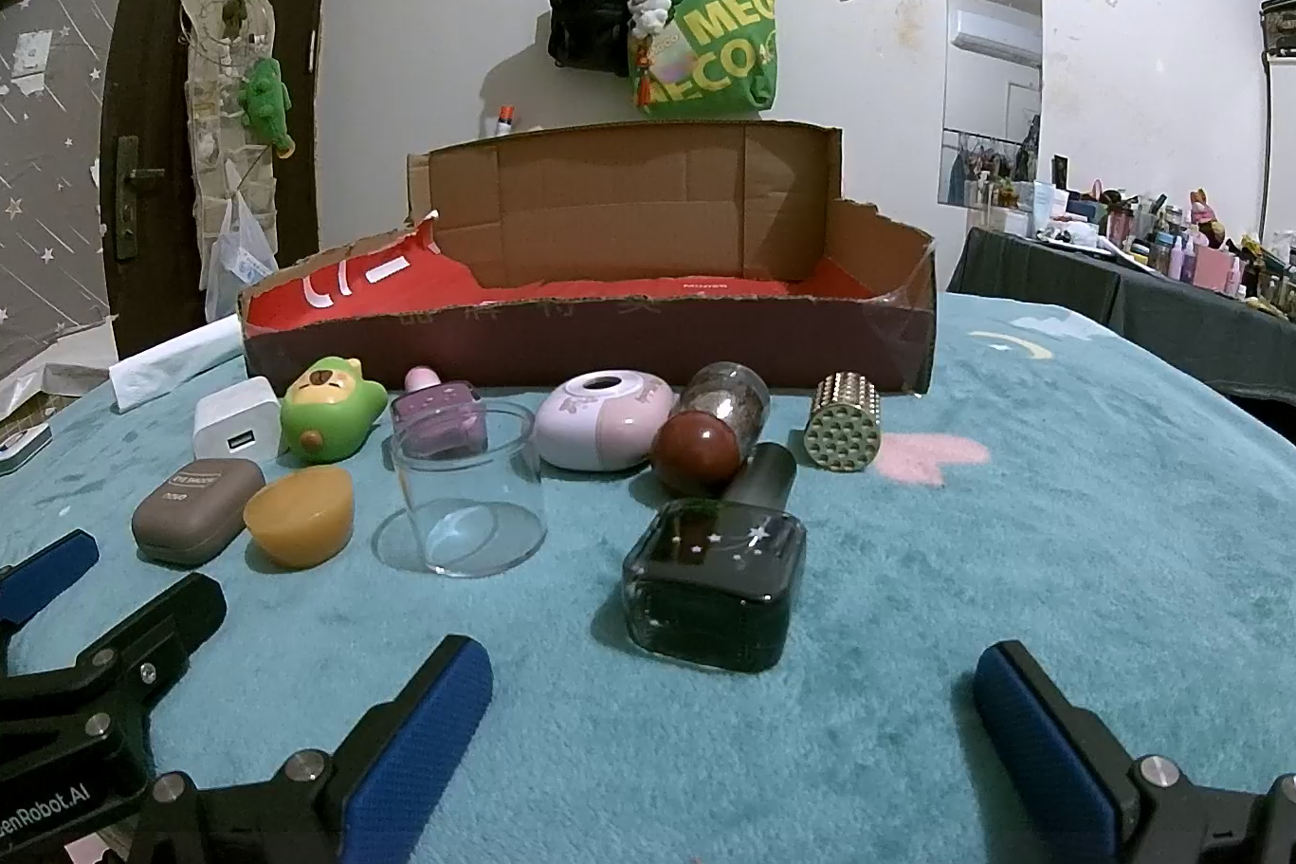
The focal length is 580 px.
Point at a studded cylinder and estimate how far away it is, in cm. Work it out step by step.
Location: (842, 426)
Edge pixels: (807, 422), (880, 422)
Size in pixels = 880 - 807 = 73 px
Real size ~ 2.4 cm
Depth = focal length * real size / size in pixels = 580 * 2.4 / 73 = 19.1 cm
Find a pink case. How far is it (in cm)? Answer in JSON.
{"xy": [605, 421], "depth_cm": 17.3}
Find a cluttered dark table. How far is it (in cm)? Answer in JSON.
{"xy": [1169, 307], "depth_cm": 77.8}
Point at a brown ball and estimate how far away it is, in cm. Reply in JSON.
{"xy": [700, 454], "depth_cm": 16.1}
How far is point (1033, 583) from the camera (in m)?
0.135
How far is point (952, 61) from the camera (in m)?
1.124
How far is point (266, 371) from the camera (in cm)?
23.1
